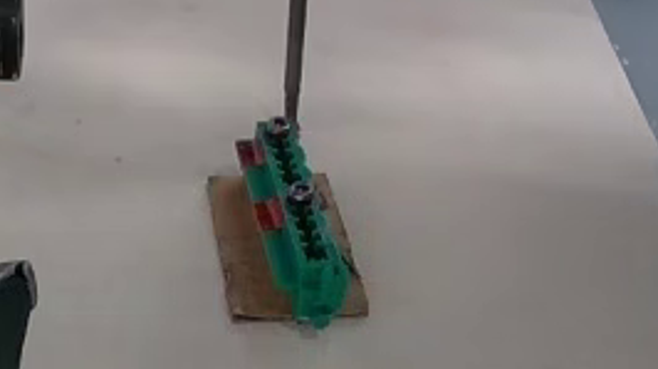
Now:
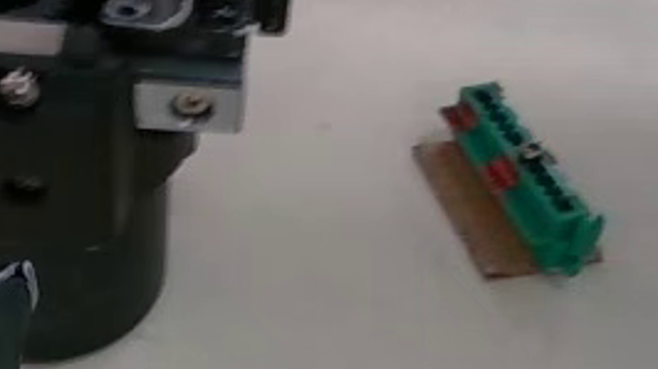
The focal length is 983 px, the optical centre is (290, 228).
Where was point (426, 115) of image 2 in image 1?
[225, 146]
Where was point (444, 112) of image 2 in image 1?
[239, 146]
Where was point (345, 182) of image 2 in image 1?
[131, 220]
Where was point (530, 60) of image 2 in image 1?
[338, 84]
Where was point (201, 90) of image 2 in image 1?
out of view
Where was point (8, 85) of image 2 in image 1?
out of view
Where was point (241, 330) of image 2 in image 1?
out of view
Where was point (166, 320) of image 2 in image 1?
out of view
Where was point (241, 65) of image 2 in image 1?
out of view
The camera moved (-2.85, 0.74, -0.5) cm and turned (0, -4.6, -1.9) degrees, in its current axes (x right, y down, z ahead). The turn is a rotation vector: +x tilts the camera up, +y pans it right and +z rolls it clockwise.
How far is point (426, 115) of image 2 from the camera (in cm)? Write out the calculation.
Match in image 1: (225, 146)
Lens distortion: small
Corrected for the turn = (225, 146) rotated by (0, 4.6, 1.9) degrees = (307, 145)
Disparity in x = 307 − 426 = -119 px
Pixels from centre = 307 − 290 = 17 px
Depth = (focal length × move right − pixels from centre × move ahead) ÷ disparity = (983 × (-2.85) − 17 × (-0.5)) ÷ (-119) = (-2801.55 − (-8.5)) ÷ (-119) = -2793.05 ÷ (-119) = 23.5 cm
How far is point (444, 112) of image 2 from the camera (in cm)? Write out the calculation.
Match in image 1: (239, 146)
Lens distortion: small
Corrected for the turn = (239, 146) rotated by (0, 4.6, 1.9) degrees = (321, 146)
Disparity in x = 321 − 444 = -123 px
Pixels from centre = 321 − 290 = 31 px
Depth = (focal length × move right − pixels from centre × move ahead) ÷ disparity = (983 × (-2.85) − 31 × (-0.5)) ÷ (-123) = (-2801.55 − (-15.5)) ÷ (-123) = -2786.05 ÷ (-123) = 22.7 cm
